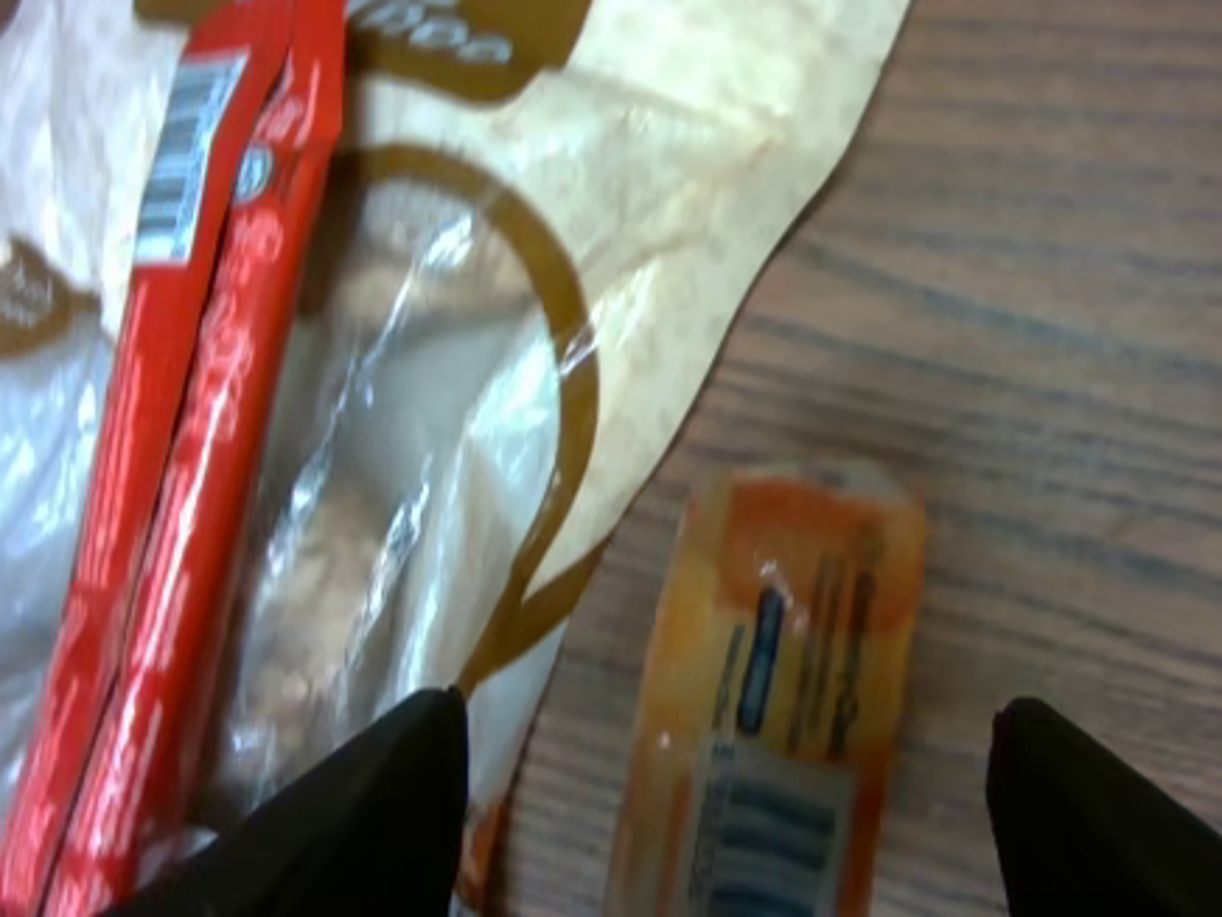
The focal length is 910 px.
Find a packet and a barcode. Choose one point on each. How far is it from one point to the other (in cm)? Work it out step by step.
Packet: pixel (766, 719), depth ≈ 8.8 cm
Barcode: pixel (206, 77), depth ≈ 12.7 cm
Offset across the image ≈ 10.9 cm
Depth offset = 12.7 - 8.8 = 3.9 cm
Distance = √(offset across the image² + depth offset²) = √(10.9² + 3.9²) = 11.6 cm
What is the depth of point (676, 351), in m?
0.14
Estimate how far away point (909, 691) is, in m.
0.14
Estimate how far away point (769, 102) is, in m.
0.13
